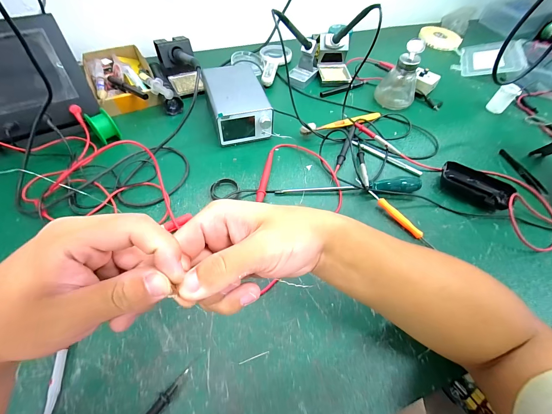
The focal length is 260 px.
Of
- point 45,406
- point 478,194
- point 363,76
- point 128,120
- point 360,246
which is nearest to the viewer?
point 360,246

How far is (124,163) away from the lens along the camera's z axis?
0.428 metres

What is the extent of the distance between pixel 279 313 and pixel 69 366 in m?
0.226

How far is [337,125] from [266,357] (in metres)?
0.411

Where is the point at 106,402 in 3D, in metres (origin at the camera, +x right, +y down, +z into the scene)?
(-0.166, 0.192, 0.258)

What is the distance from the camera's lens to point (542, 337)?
226mm

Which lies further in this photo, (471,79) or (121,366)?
(471,79)

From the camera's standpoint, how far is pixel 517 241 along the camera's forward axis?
1.251ft

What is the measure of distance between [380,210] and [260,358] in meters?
0.273

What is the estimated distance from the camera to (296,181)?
0.440 m

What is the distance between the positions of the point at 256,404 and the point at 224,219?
210mm

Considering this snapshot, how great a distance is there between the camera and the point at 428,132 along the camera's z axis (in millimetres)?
524

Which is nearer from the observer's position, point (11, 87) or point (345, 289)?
point (345, 289)

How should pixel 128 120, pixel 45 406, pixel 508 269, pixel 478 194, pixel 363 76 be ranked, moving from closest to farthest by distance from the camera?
1. pixel 45 406
2. pixel 508 269
3. pixel 478 194
4. pixel 128 120
5. pixel 363 76

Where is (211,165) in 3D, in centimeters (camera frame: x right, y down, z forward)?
(-11.1, -7.2, 44.9)

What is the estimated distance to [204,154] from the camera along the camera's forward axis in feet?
1.515

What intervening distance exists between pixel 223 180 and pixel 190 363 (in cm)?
24.8

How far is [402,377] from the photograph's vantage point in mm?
286

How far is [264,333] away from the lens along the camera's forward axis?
11.89 inches

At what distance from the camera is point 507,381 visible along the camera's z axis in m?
0.220

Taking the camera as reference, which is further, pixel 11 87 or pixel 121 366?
pixel 11 87

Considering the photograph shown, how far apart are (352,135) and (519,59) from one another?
505mm

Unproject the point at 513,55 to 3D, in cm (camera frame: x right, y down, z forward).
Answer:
(58.6, -37.4, 64.6)
